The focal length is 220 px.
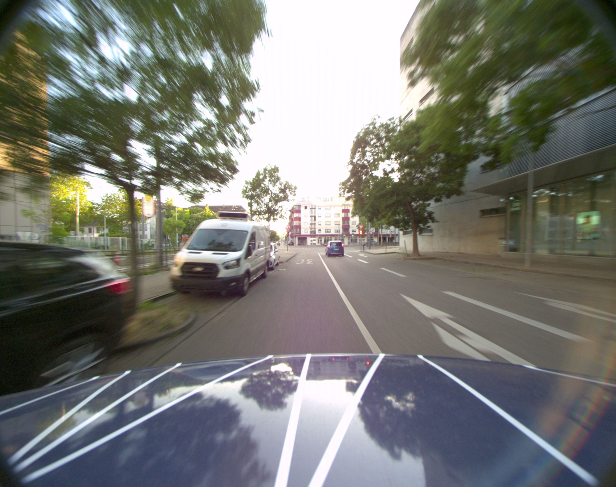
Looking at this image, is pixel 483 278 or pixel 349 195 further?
pixel 349 195

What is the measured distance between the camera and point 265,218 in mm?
16011

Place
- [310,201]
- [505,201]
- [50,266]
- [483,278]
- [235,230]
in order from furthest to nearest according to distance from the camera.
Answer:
[310,201] > [505,201] > [483,278] > [235,230] > [50,266]

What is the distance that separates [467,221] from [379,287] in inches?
536

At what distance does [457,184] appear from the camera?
12.1 meters

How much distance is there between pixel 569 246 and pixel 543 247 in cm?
144

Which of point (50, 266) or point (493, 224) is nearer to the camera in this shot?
point (50, 266)

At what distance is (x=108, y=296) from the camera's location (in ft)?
8.11

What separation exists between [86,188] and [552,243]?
17504 mm

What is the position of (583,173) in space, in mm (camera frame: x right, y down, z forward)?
(11395, -2993, 8973)

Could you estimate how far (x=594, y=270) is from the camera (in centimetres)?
853

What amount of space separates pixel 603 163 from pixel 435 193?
563 cm

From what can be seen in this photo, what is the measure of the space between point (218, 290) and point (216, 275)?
395mm

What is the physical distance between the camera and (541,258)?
11.2 metres

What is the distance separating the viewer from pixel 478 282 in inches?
321

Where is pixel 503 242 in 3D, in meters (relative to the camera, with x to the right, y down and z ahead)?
(12.25, -0.22, 13.62)

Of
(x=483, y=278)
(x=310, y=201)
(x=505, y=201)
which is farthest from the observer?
(x=310, y=201)

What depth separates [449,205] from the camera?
718 inches

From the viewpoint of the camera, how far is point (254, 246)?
7.39m

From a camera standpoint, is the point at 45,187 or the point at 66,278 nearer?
the point at 66,278

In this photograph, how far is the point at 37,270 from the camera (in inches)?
75.7

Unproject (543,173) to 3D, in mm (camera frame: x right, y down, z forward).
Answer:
(10326, -3205, 9551)

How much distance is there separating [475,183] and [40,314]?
21.0m
